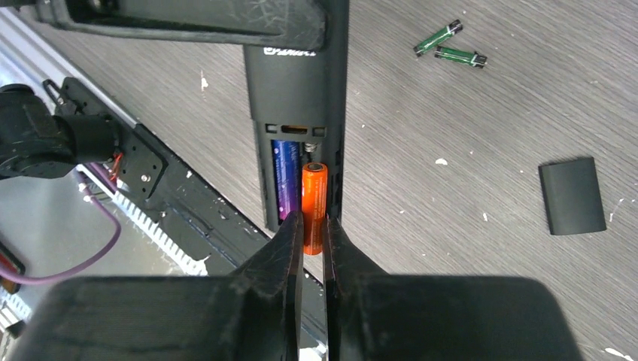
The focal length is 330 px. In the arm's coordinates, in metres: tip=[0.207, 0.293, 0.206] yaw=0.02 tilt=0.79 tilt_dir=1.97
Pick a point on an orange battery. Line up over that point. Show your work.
Orange battery: pixel (314, 197)
Spot straight below the gripper: (384, 168)
Gap right in the picture ≈ 0.004 m
Gap up in the picture ≈ 0.013 m, ignoring height (the point only appears below the landing spot because of the viewpoint)
Picture right, in the arm's axes = (cos(yaw), sin(yaw)) = (cos(0.02), sin(0.02)) = (1.000, 0.020)
Picture up, in the arm's axes = (-sin(yaw), cos(yaw)) = (-0.020, 1.000)
Move = gap right × picture right + gap up × picture up = 0.004 × (1.000, 0.020) + 0.013 × (-0.020, 1.000) = (0.004, 0.013) m
Goal = tip + move = (0.207, 0.293) + (0.004, 0.013) = (0.211, 0.306) m
Distance to move = √(0.004² + 0.013²) = 0.014 m
Already lined up (within 0.02 m)? 0.014 < 0.02, so yes
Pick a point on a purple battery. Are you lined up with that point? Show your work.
Purple battery: pixel (284, 180)
Spot straight below the gripper: (384, 168)
Gap right in the picture ≈ -0.012 m
Gap up in the picture ≈ 0.017 m, ignoring height (the point only appears below the landing spot because of the viewpoint)
Picture right, in the arm's axes = (cos(yaw), sin(yaw)) = (cos(0.02), sin(0.02)) = (1.000, 0.020)
Picture up, in the arm's axes = (-sin(yaw), cos(yaw)) = (-0.020, 1.000)
Move = gap right × picture right + gap up × picture up = -0.012 × (1.000, 0.020) + 0.017 × (-0.020, 1.000) = (-0.012, 0.017) m
Goal = tip + move = (0.207, 0.293) + (-0.012, 0.017) = (0.195, 0.310) m
Distance to move = √((-0.012)² + 0.017²) = 0.021 m
Lined up (within 0.02 m)? 0.021 ≥ 0.02, so no
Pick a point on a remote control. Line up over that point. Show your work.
Remote control: pixel (293, 83)
Spot straight below the gripper: (384, 168)
Gap right in the picture ≈ 0.000 m
Gap up in the picture ≈ 0.057 m
Picture right, in the arm's axes = (cos(yaw), sin(yaw)) = (cos(0.02), sin(0.02)) = (1.000, 0.020)
Picture up, in the arm's axes = (-sin(yaw), cos(yaw)) = (-0.020, 1.000)
Move = gap right × picture right + gap up × picture up = 0.000 × (1.000, 0.020) + 0.057 × (-0.020, 1.000) = (-0.001, 0.057) m
Goal = tip + move = (0.207, 0.293) + (-0.001, 0.057) = (0.206, 0.350) m
Distance to move = √((-0.001)² + 0.057²) = 0.057 m
Already lined up (within 0.02 m)? 0.057 ≥ 0.02, so no
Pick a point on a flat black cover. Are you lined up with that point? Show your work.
Flat black cover: pixel (572, 195)
Spot straight below the gripper: (384, 168)
Gap right in the picture ≈ 0.160 m
Gap up in the picture ≈ -0.015 m
Picture right, in the arm's axes = (cos(yaw), sin(yaw)) = (cos(0.02), sin(0.02)) = (1.000, 0.020)
Picture up, in the arm's axes = (-sin(yaw), cos(yaw)) = (-0.020, 1.000)
Move = gap right × picture right + gap up × picture up = 0.160 × (1.000, 0.020) + (-0.015) × (-0.020, 1.000) = (0.160, -0.012) m
Goal = tip + move = (0.207, 0.293) + (0.160, -0.012) = (0.367, 0.281) m
Distance to move = √(0.160² + (-0.012)²) = 0.160 m
Lined up (within 0.02 m)? 0.160 ≥ 0.02, so no
